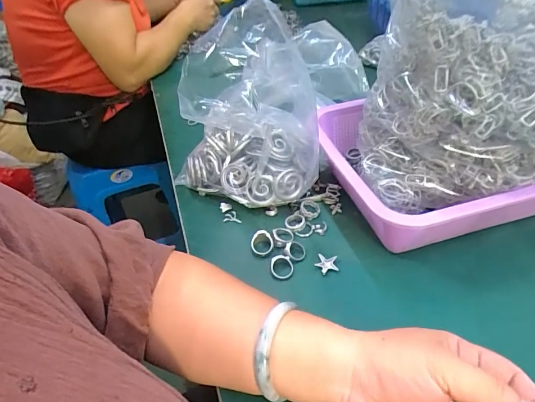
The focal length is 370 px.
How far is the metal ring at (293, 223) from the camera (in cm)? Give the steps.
Endpoints: (284, 222), (305, 222)
Physical size: about 2.5 cm
Size in the image = 305 - 284 = 21 px
Distance = focal length * physical size / size in the image = 370 * 2.5 / 21 = 44.0 cm
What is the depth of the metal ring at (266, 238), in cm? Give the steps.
Endpoints: (262, 229), (262, 257)
Physical size: about 3.0 cm
Size in the image = 257 - 229 = 28 px
Distance = focal length * physical size / size in the image = 370 * 3.0 / 28 = 39.6 cm
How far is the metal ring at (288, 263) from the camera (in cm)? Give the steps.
Endpoints: (281, 254), (281, 280)
Physical size: about 2.6 cm
Size in the image = 280 - 254 = 26 px
Distance = focal length * physical size / size in the image = 370 * 2.6 / 26 = 37.0 cm
